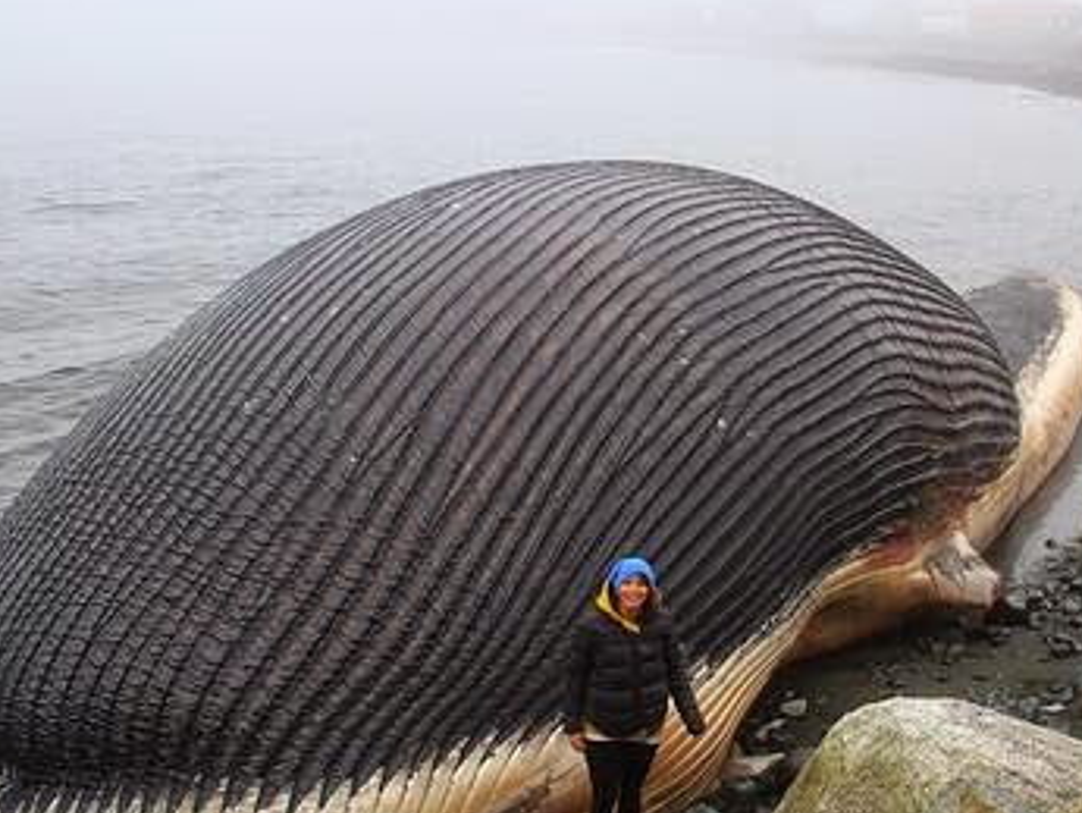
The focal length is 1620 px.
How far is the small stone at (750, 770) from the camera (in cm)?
781.2
